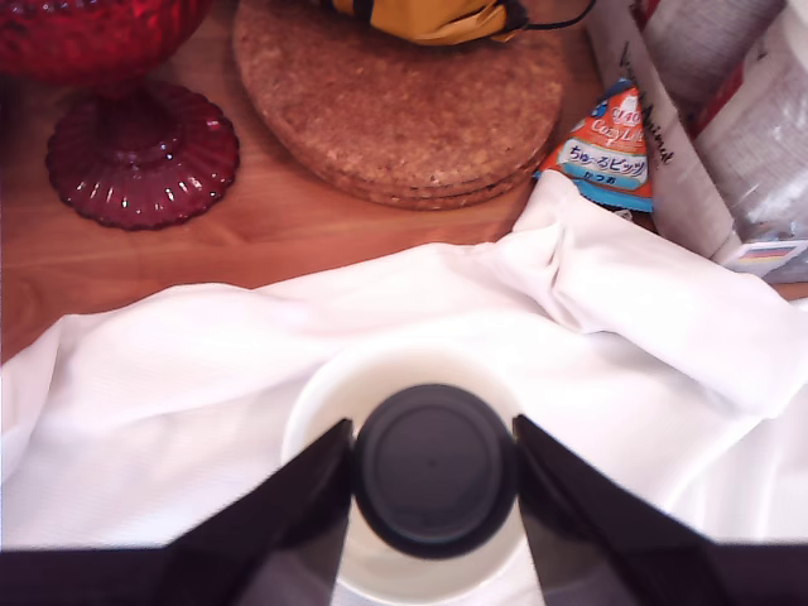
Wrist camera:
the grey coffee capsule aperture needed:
0.031 metres
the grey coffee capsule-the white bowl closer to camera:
the grey coffee capsule
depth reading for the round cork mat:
0.312 metres
